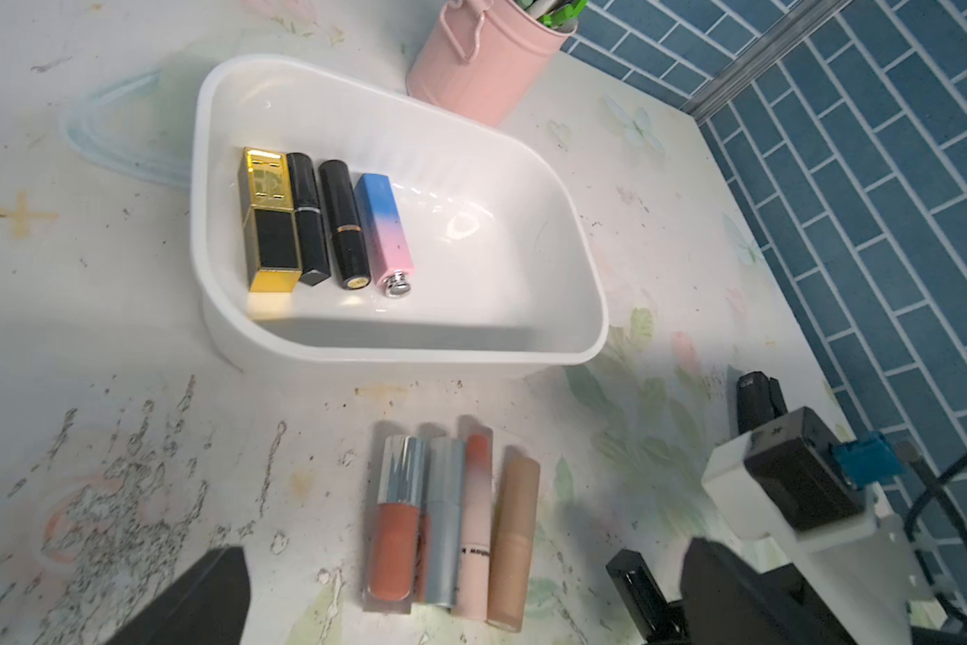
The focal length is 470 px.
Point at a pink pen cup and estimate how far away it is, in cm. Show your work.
Position in the image: (485, 56)
Edge pixels: (440, 11), (544, 67)
Apparent size = √((544 − 440)² + (67 − 11)²) = 118 px
Physical size ≈ 8.8 cm
Distance from the camera = focal length × physical size ÷ apparent size = 470 × 8.8 ÷ 118 = 35.1 cm
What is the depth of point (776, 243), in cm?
72.0
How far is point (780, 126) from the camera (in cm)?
72.3
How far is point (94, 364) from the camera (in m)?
0.204
